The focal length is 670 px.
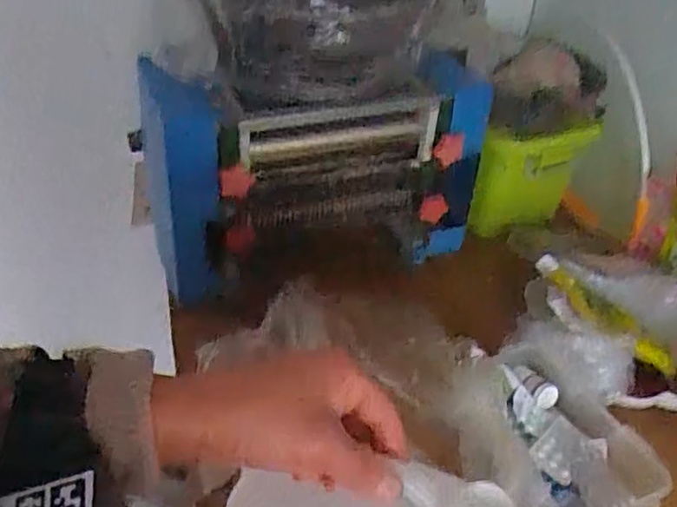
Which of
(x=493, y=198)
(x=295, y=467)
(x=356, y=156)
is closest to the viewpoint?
(x=295, y=467)

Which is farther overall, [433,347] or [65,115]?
[65,115]

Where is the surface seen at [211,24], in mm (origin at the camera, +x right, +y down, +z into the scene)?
(-127, -228, 668)

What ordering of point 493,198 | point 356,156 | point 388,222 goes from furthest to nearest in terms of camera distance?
1. point 493,198
2. point 388,222
3. point 356,156

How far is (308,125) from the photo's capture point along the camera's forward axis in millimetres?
706

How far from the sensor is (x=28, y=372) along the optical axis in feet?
1.044

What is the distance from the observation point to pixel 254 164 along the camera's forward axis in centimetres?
74.6

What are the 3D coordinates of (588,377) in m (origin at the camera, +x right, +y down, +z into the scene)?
(0.248, 0.122, 0.662)

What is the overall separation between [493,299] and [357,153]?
0.423 meters

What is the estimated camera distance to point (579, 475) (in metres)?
0.623

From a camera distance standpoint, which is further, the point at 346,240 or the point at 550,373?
the point at 346,240

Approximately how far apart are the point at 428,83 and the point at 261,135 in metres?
0.181

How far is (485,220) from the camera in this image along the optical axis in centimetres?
95.8

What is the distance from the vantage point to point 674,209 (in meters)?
0.801

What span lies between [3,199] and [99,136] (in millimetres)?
157

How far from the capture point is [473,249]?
3.281 ft

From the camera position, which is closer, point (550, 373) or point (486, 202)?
point (550, 373)

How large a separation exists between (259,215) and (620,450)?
0.443 m

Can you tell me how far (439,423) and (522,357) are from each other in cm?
11.6

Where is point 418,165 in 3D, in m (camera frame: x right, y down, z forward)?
(0.093, -0.102, 0.772)

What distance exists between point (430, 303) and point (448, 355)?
43.8 cm

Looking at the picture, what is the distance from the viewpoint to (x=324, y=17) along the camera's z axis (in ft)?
1.989

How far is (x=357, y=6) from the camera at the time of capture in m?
0.626
